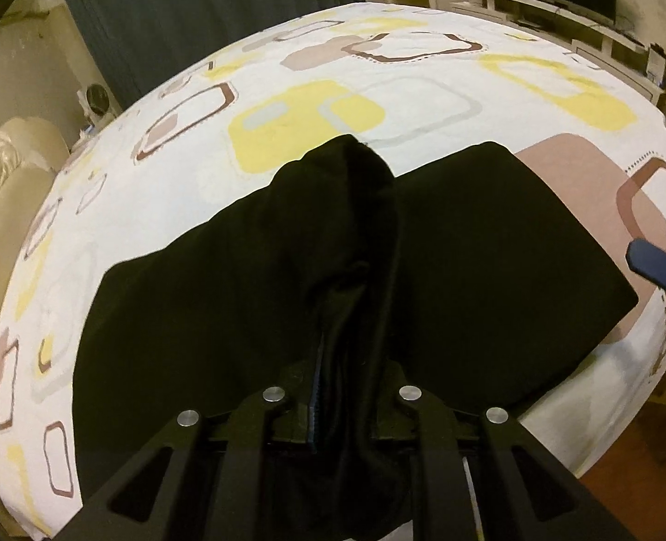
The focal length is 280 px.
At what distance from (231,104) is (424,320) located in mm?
496

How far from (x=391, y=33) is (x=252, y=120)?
0.440 m

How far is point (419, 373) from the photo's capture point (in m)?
0.109

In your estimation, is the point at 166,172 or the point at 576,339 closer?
the point at 576,339

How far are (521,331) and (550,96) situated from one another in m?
0.360

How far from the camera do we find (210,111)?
0.438m

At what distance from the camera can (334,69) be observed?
392 mm

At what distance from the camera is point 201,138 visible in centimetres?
37.5

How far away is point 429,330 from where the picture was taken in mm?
117

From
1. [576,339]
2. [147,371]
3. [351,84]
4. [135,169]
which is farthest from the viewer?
[135,169]

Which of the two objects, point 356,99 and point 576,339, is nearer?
point 576,339

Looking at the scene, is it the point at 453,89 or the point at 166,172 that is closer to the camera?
the point at 453,89

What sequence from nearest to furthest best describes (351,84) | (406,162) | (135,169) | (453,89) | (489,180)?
(489,180) < (406,162) < (453,89) < (351,84) < (135,169)

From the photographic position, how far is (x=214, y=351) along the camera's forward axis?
4.64 inches

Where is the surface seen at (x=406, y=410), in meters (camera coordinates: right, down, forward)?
(0.020, 0.038, 0.069)

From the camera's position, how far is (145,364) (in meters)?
0.122

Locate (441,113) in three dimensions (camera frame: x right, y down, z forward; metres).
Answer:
(0.116, -0.169, 0.254)

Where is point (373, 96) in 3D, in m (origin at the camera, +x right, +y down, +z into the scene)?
(0.049, -0.218, 0.304)

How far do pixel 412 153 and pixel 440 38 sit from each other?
444mm

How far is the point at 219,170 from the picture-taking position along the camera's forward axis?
30.0cm

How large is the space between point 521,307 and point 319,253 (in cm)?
9.6

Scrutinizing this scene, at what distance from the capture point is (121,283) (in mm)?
161

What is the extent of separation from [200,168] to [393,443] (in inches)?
14.23
